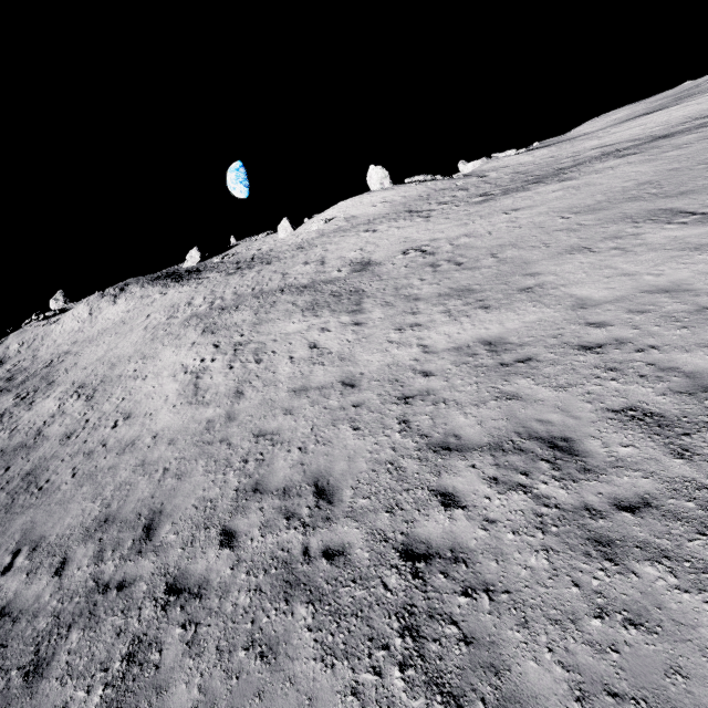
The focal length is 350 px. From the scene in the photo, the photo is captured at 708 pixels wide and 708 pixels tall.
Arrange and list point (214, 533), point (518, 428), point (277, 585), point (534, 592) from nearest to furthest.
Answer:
point (534, 592), point (277, 585), point (518, 428), point (214, 533)

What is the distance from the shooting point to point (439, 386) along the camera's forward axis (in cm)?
850

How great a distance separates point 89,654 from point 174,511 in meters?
2.77

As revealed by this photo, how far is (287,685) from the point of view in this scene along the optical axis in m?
4.00

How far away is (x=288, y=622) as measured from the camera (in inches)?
185

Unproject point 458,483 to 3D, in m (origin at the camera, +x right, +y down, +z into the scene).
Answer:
(1.70, 2.11, 5.76)

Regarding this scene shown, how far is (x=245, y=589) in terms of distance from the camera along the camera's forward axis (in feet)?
17.8

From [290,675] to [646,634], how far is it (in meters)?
3.72

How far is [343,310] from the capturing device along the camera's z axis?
16.1 metres

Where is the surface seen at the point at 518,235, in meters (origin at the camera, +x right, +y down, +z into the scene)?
(7.29, -5.28, 15.71)

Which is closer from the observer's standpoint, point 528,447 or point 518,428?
point 528,447

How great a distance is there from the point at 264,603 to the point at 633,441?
588 centimetres

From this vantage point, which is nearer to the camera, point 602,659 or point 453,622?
point 602,659

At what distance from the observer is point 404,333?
39.0 feet

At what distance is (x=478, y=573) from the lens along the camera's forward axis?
4.38m

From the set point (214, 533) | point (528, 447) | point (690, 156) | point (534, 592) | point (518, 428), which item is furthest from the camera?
point (690, 156)

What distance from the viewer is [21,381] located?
27.2 m

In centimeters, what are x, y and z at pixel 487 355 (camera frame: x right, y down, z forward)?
(336, 4, 893)

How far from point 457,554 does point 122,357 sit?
2570 centimetres

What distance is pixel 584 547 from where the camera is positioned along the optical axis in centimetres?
421

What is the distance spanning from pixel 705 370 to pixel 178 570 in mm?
9689

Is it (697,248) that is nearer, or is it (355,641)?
(355,641)

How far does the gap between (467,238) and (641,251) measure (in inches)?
339
